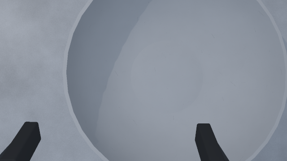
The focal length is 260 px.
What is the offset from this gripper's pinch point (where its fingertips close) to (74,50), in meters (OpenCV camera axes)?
(-0.046, -0.054, 0.082)

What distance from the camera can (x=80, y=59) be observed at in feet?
0.783

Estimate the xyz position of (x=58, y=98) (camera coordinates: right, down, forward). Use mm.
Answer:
(-89, 19, 275)

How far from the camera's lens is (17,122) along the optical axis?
0.886ft

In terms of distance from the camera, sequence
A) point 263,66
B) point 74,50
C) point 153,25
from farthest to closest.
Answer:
point 153,25
point 263,66
point 74,50

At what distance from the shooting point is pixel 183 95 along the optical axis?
0.283 metres

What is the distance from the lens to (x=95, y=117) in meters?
0.242

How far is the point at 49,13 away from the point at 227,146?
0.226 m

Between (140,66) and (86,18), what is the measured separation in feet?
0.265

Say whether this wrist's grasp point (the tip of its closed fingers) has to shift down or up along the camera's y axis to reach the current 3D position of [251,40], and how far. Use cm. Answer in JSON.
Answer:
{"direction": "up", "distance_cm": 6.7}

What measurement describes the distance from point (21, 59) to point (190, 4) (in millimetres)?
185

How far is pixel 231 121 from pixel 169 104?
65 mm

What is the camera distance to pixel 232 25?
0.265m

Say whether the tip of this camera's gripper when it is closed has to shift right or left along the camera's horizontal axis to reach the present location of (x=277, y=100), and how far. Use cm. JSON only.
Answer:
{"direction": "right", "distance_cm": 13.3}

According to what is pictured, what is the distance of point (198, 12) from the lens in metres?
0.272

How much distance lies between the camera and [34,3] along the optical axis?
0.279 meters

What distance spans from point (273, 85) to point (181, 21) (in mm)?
110

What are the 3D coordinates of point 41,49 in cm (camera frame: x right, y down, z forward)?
(-10.8, -3.2, 27.7)

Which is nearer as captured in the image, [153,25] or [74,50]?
[74,50]

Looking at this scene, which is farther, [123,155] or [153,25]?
[153,25]

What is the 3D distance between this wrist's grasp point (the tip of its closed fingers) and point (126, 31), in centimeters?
15.0

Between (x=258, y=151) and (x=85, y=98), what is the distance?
15.8cm

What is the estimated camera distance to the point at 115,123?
0.842 feet

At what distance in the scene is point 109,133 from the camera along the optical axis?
24.4 cm

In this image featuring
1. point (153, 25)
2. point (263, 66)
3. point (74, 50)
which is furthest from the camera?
point (153, 25)

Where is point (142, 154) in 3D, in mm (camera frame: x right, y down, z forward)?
(-1, 69, 247)
